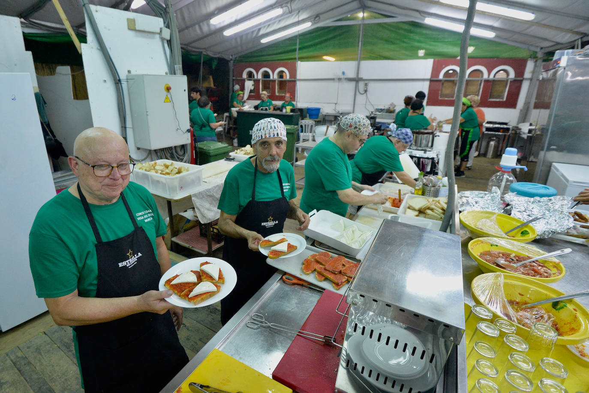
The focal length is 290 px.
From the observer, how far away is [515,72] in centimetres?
1006

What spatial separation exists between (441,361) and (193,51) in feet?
39.1

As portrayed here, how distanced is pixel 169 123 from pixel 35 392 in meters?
3.82

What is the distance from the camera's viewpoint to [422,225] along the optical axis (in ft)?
7.85

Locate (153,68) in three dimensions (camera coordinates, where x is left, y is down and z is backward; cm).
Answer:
(239, -216, -487)

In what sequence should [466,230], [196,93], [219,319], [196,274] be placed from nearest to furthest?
1. [196,274]
2. [466,230]
3. [219,319]
4. [196,93]

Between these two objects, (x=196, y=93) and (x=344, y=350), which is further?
(x=196, y=93)

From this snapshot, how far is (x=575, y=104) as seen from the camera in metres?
4.18

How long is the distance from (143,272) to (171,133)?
3.96 meters

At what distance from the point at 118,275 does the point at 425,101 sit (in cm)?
1256

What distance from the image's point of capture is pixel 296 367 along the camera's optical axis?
1.17 m

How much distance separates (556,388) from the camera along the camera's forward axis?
787 millimetres

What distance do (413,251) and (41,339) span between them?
356cm

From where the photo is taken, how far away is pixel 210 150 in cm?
548

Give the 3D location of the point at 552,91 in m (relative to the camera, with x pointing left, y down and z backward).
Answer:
(-4.15, -1.68, -4.63)

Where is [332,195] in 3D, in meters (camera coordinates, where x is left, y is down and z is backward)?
(-0.37, -0.01, -2.81)

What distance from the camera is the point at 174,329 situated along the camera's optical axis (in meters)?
1.82

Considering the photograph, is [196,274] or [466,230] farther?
[466,230]

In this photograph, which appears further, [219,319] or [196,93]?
[196,93]

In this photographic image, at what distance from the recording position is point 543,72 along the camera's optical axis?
591cm

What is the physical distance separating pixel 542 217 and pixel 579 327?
1194 mm

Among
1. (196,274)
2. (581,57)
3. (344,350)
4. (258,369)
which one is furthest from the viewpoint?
(581,57)

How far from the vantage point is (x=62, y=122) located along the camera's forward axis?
205 inches
